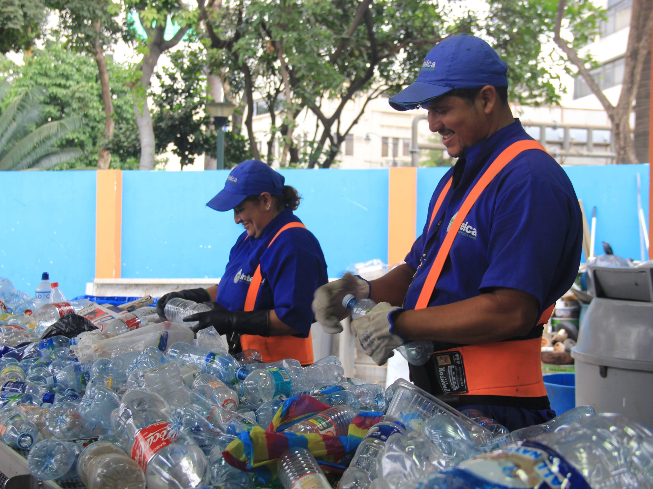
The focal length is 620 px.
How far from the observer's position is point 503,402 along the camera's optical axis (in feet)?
6.65

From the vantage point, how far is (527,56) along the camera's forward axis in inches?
478

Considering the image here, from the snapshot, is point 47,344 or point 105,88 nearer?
point 47,344

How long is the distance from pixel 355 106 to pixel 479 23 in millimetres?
27978

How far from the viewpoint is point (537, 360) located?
2.11m

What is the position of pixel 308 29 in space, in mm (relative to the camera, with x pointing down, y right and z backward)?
(-3882, -324, -11171)

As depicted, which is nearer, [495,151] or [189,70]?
[495,151]

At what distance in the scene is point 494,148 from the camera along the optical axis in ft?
6.86

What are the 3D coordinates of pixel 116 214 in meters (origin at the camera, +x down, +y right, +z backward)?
(-0.60, -4.13, -12.15)

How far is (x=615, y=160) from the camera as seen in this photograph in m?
11.9

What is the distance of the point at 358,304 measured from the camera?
92.0 inches

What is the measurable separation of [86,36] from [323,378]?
11.2 metres

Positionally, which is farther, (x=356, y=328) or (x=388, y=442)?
(x=356, y=328)

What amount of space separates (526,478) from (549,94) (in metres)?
12.6

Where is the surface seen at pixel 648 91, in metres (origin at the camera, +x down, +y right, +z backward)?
(-2.31, 4.84, -9.30)

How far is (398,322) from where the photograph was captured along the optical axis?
1960 millimetres

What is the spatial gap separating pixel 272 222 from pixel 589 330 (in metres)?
2.05

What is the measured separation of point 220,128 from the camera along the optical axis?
11222mm

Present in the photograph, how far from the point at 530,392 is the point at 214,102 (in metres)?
9.77

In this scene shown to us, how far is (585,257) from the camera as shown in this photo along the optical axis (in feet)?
32.8

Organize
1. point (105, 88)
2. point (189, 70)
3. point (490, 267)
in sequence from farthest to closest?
1. point (105, 88)
2. point (189, 70)
3. point (490, 267)

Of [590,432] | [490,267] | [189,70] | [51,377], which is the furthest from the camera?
[189,70]

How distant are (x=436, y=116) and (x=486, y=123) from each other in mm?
170
